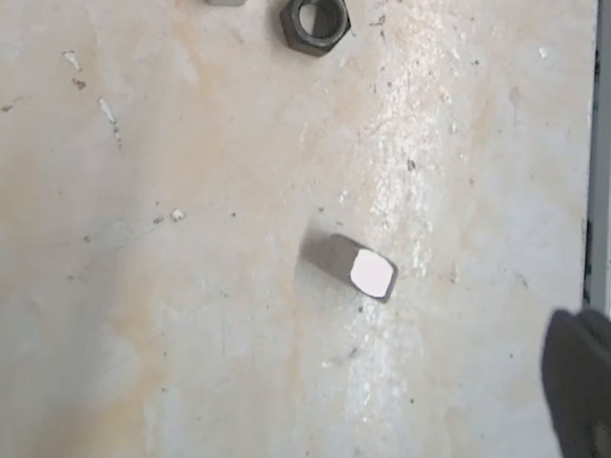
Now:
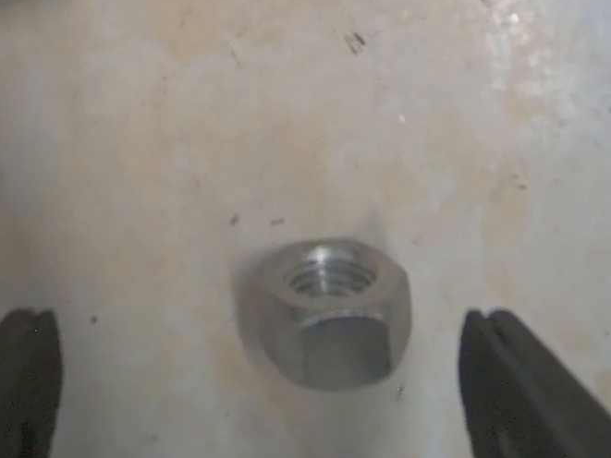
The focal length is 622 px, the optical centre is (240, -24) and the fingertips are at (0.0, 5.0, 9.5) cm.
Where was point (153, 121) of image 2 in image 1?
[310, 140]
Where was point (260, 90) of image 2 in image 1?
[361, 159]
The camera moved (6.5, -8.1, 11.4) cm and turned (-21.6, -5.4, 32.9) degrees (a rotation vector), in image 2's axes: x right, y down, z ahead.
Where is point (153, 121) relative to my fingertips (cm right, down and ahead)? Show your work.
Match in image 1: (310, 140)
Lens distortion: small
With the camera's turn undone = (310, 140) rotated by (21.6, 5.4, -32.9) degrees = (379, -167)
Disparity in y = -167 − 121 = -288 px
Pixels from centre = -167 − (-24) = -143 px
Depth = (focal length × move down − pixels from centre × move ahead) / disparity = (622 × (-8.1) − (-143) × 11.4) / (-288) = (-5038.2 − (-1630.2)) / (-288) = -3408 / (-288) = 11.8 cm
Right of the camera ≈ -1.6 cm
Down from the camera ≈ 2.6 cm
From the fingertips = (right, down, depth) − fingertips = (-1.6, 2.6, 11.8) − (0.0, 5.0, 9.5) = (-1.6, -2.4, 2.3) cm
Would the fingertips close on that exact spot? no
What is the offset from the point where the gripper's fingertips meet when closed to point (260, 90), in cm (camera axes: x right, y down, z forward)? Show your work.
Match in image 1: (361, 159)
Lens distortion: small
With the camera's turn undone = (361, 159) rotated by (21.6, 5.4, -32.9) degrees = (434, -179)
Disparity in y = -179 − 90 = -269 px
Pixels from centre = -179 − (-24) = -155 px
Depth = (focal length × move down − pixels from centre × move ahead) / disparity = (622 × (-8.1) − (-155) × 11.4) / (-269) = (-5038.2 − (-1767)) / (-269) = -3271.2 / (-269) = 12.2 cm
Right of the camera = (x − centre x) × depth / focal length = (260 − 240) × 12.2 / 622 = 0.4 cm
Down from the camera = (y − centre y) × depth / focal length = (90 − (-24)) × 12.2 / 622 = 2.2 cm
From the fingertips = (right, down, depth) − fingertips = (0.4, 2.2, 12.2) − (0.0, 5.0, 9.5) = (0.4, -2.8, 2.7) cm
Would the fingertips close on that exact spot? no
